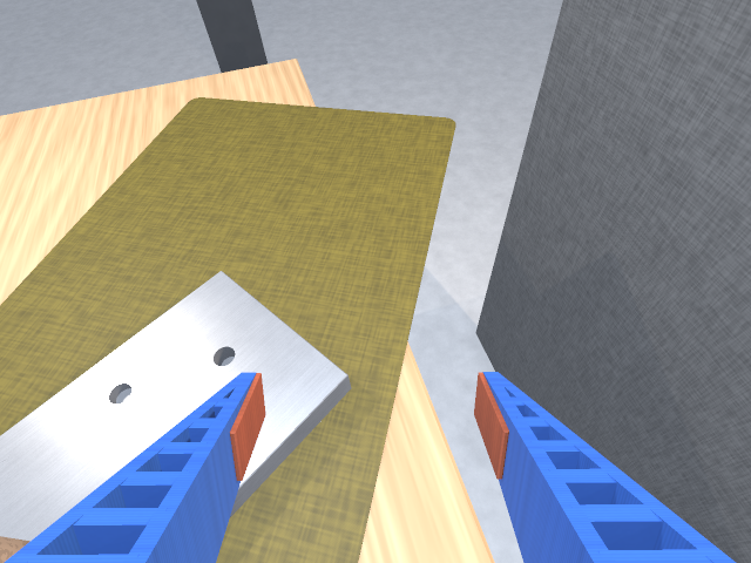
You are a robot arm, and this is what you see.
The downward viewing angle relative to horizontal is 53°.
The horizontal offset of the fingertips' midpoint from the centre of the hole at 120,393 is 0.15 m.
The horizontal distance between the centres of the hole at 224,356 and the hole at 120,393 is 0.06 m.
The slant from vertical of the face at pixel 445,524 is 90°.
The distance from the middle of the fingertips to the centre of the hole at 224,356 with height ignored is 0.12 m.
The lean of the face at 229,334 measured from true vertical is 90°.
